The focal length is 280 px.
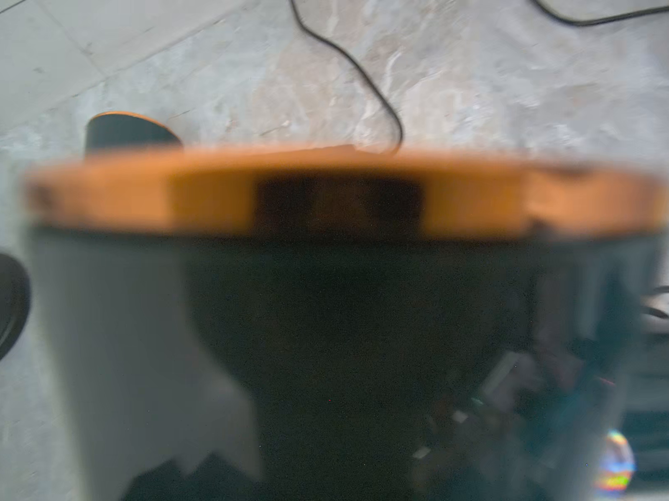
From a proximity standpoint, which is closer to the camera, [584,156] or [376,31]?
[584,156]

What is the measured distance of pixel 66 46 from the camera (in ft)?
1.069

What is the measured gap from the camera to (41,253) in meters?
0.205

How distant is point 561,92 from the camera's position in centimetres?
27.6

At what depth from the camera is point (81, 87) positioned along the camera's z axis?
0.323 metres

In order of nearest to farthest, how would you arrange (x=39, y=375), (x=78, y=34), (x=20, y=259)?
(x=39, y=375), (x=20, y=259), (x=78, y=34)

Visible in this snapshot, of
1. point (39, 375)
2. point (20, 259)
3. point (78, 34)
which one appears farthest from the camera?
point (78, 34)

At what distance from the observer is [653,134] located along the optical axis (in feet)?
0.848

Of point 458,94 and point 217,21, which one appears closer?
point 458,94

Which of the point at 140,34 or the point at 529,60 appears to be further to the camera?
the point at 140,34

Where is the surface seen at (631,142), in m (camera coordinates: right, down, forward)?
(0.268, -0.091, 0.258)

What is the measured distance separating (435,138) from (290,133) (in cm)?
14.2

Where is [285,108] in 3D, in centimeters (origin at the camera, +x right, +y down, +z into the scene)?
(-5.1, -13.6, 29.3)

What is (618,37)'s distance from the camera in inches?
11.34

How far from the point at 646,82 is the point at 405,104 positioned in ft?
0.739

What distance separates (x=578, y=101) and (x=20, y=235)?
1.815 feet

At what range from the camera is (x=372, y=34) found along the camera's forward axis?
0.311 m

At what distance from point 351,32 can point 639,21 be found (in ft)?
0.941

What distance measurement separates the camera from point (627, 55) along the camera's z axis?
0.282m

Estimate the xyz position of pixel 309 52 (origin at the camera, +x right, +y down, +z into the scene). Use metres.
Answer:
(-0.027, -0.199, 0.310)

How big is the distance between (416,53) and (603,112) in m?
0.184

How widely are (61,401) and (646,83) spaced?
59.3 centimetres

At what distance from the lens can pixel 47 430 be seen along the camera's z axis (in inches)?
8.92
